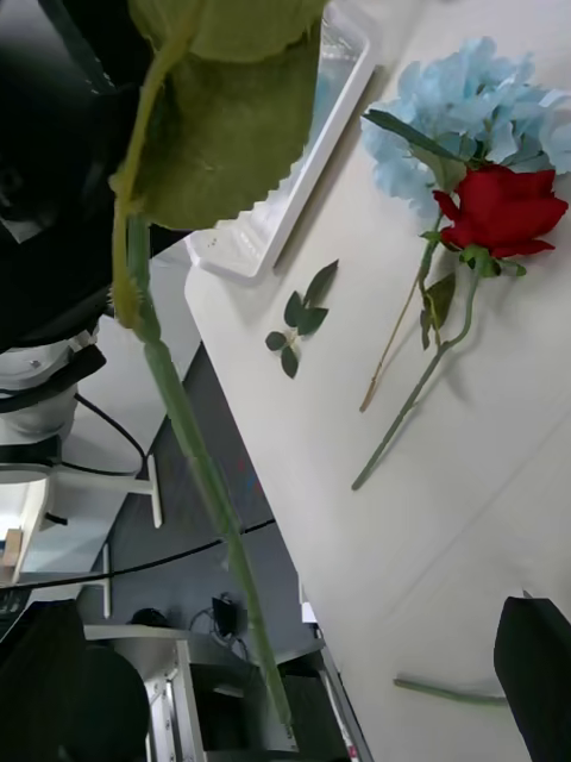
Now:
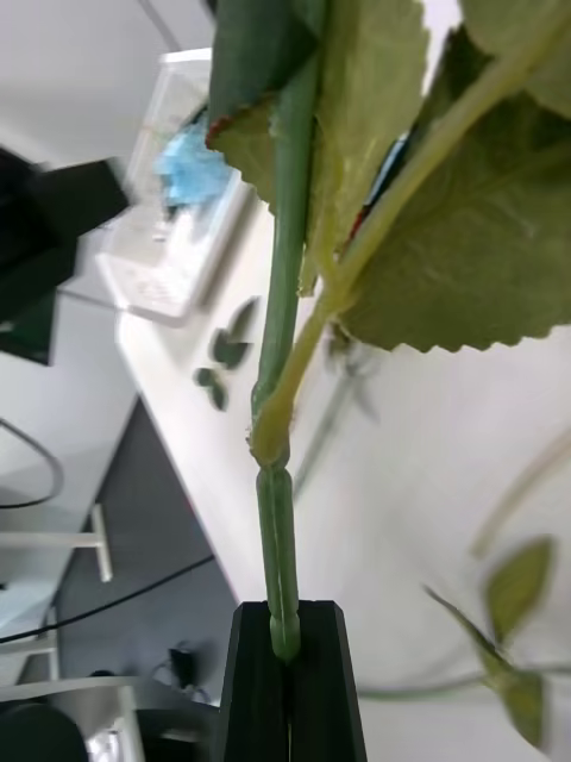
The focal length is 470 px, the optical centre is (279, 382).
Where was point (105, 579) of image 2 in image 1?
[155, 525]
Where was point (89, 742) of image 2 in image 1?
[146, 686]
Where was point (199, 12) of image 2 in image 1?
out of view
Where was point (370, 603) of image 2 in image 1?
[445, 597]
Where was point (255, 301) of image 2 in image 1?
[335, 266]
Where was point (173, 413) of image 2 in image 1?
[239, 375]
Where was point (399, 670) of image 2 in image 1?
[472, 672]
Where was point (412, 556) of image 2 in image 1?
[499, 555]
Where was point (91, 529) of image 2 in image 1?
[143, 476]
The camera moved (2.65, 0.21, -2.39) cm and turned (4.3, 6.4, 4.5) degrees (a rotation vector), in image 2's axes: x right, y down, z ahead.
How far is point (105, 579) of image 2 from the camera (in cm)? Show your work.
Match in image 1: (155, 525)
Lens distortion: small
Corrected for the turn = (155, 525) rotated by (-4.3, -6.4, -4.5) degrees = (107, 583)
Disparity in y = 583 - 579 = 4 px, too small to triangulate
Estimated depth ~ 289.7 cm
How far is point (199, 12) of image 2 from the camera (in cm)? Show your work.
Match in image 1: out of view, so can't triangulate
Estimated depth ~ 198.8 cm
